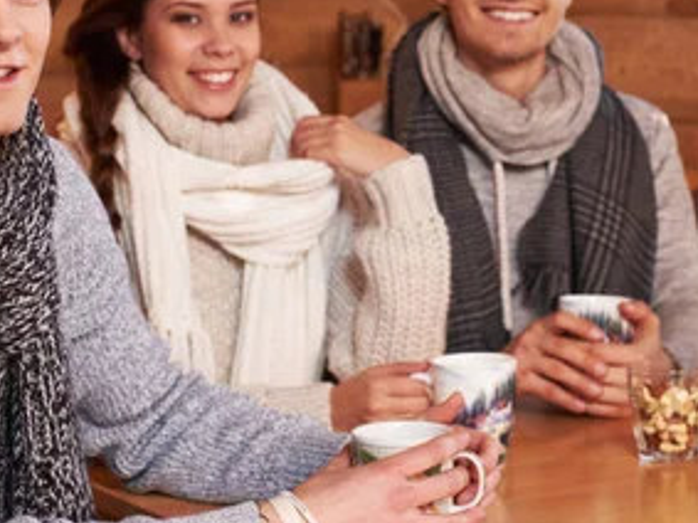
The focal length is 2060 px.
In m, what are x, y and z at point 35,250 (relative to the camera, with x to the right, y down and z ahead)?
(-0.28, -0.01, 1.86)

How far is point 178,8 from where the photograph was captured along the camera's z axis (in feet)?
8.73

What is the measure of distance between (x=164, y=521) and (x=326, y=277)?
1032 mm

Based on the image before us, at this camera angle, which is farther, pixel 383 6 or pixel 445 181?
pixel 383 6

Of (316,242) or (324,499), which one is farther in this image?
(316,242)

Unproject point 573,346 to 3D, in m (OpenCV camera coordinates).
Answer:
(0.25, 0.10, 2.34)

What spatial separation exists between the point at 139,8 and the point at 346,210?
1.26 feet

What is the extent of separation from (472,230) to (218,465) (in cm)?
82

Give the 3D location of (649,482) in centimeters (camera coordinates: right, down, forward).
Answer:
(29, 22, 202)

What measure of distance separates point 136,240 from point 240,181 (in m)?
0.15

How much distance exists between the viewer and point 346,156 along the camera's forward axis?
8.81 ft

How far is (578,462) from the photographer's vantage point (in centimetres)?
212

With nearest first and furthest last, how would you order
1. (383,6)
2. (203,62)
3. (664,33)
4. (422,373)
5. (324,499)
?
(324,499) < (422,373) < (203,62) < (664,33) < (383,6)

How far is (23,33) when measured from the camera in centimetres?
180

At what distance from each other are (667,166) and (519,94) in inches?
9.2

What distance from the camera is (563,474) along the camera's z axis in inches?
81.2

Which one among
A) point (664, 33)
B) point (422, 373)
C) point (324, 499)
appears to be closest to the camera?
point (324, 499)

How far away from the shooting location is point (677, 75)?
4.35 metres

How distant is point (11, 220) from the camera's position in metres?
1.83

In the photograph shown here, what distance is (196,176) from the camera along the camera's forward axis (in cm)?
262

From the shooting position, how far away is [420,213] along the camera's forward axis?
2626 millimetres

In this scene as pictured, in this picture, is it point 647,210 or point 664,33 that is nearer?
point 647,210

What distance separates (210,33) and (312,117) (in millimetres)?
202
